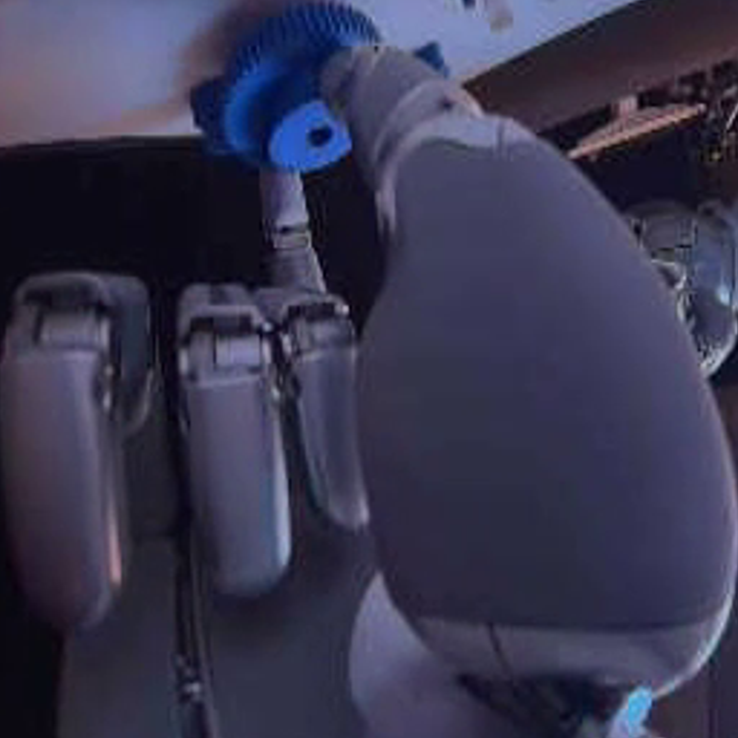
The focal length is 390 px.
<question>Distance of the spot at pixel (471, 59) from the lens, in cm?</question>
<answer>It's 18.0cm away.</answer>
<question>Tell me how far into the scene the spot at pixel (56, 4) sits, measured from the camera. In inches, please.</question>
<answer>Close to 2.2in.</answer>
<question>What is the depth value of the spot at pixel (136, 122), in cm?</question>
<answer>Approximately 12.8cm.</answer>
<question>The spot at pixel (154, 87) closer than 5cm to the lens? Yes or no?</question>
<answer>no</answer>
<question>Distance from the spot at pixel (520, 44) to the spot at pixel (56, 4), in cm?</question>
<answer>21.5cm or so.</answer>
